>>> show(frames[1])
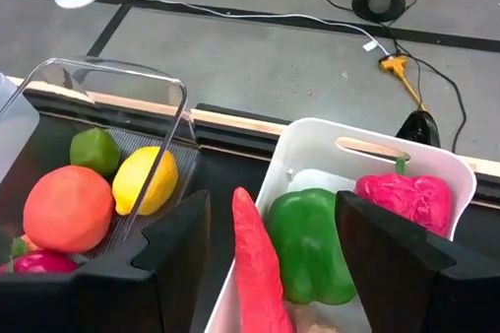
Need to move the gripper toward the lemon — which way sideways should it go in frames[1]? Left
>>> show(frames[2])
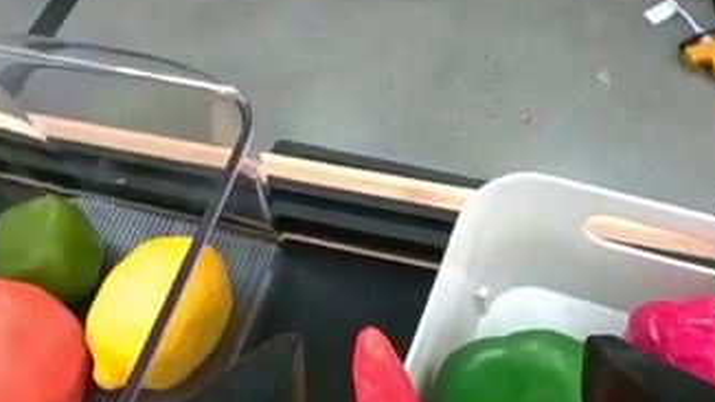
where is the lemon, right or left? Left
